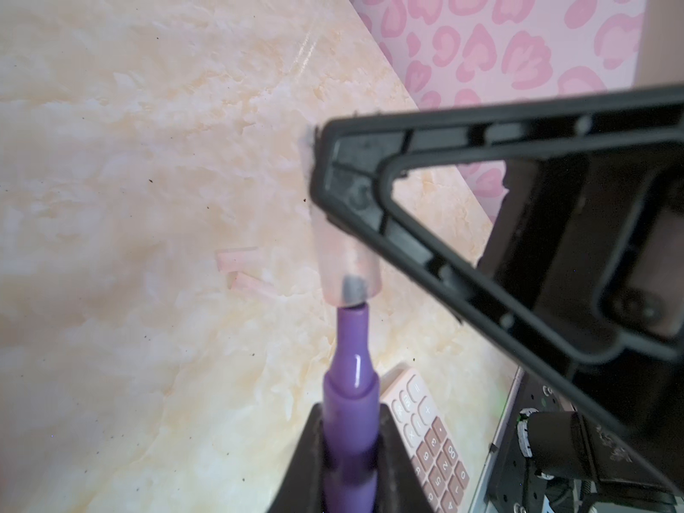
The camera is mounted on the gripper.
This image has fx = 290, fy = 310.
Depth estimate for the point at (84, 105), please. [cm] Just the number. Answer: 23
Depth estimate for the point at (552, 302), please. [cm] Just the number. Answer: 7
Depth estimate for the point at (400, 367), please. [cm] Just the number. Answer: 30
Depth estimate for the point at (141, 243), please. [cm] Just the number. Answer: 22
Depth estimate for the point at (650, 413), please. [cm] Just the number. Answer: 5
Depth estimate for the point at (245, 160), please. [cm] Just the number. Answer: 29
